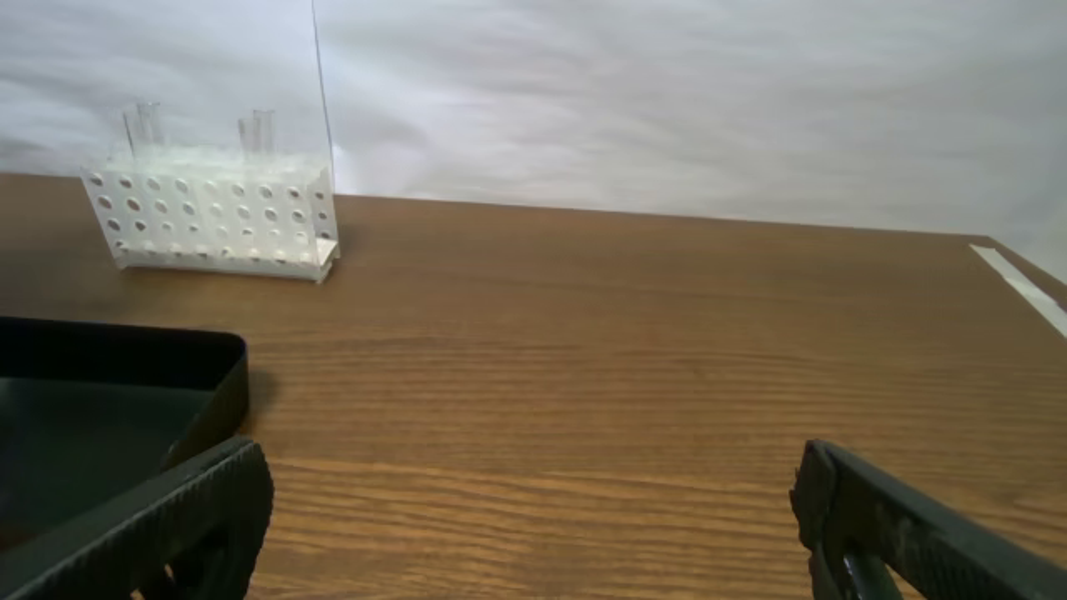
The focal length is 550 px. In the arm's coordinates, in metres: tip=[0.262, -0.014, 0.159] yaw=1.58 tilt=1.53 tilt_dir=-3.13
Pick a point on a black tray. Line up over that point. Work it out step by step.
Black tray: at (124, 397)
Spot straight below the gripper: below the image
Gap right in the image ≈ -0.247 m
Gap up in the image ≈ 0.184 m
Image right, in the arm's axes = (cos(yaw), sin(yaw)) = (cos(1.58), sin(1.58)) = (-0.009, 1.000)
Image up, in the arm's axes = (-sin(yaw), cos(yaw)) = (-1.000, -0.009)
Move = gap right × image right + gap up × image up = -0.247 × (-0.009, 1.000) + 0.184 × (-1.000, -0.009) = (-0.182, -0.249) m
Target = tip + move = (0.262, -0.014) + (-0.182, -0.249) = (0.080, -0.263) m
Length of the move = √((-0.182)² + (-0.249)²) = 0.308 m
Lined up before the move (within 0.02 m)? 0.308 ≥ 0.02, so no
